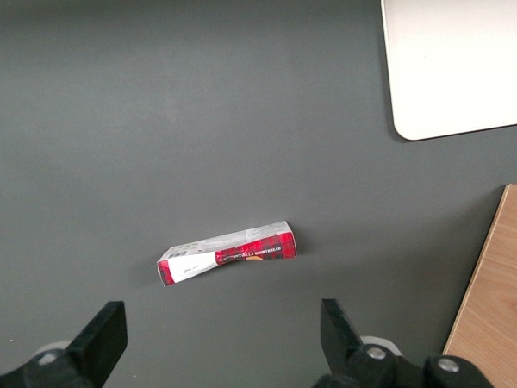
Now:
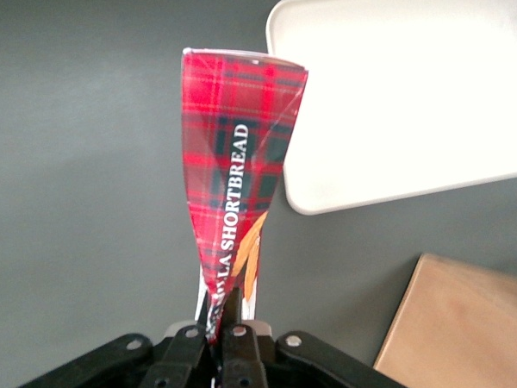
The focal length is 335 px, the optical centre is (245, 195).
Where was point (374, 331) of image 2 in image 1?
[469, 253]
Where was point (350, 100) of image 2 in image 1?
[443, 52]
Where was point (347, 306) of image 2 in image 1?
[444, 227]
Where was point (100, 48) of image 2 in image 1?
[264, 17]
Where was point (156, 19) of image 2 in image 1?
out of view
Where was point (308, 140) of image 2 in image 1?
[410, 83]
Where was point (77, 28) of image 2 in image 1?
[250, 4]
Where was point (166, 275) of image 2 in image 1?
[296, 190]
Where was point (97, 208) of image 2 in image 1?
[250, 133]
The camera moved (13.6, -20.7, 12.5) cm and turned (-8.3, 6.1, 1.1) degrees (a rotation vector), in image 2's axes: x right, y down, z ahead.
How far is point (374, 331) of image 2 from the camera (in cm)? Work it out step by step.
Match in image 1: (469, 253)
Lens distortion: small
With the camera's turn undone = (469, 253) rotated by (8.3, -6.1, -1.1) degrees = (419, 198)
Parallax in y = 198 - 331 = -133 px
Pixels from centre = 198 - 195 = 3 px
Depth = (focal length × move down - pixels from centre × move ahead) / parallax = (335 × (-20.7) - 3 × 12.5) / (-133) = (-6934.5 - 37.5) / (-133) = -6972 / (-133) = 52.4 cm
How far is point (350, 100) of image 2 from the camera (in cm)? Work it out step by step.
Match in image 1: (443, 52)
Lens distortion: small
With the camera's turn undone = (443, 52) rotated by (8.3, -6.1, -1.1) degrees = (407, -3)
Parallax in y = -3 - 100 = -103 px
Pixels from centre = -3 - 195 = -198 px
Depth = (focal length × move down - pixels from centre × move ahead) / parallax = (335 × (-20.7) - (-198) × 12.5) / (-103) = (-6934.5 - (-2475)) / (-103) = -4459.5 / (-103) = 43.3 cm
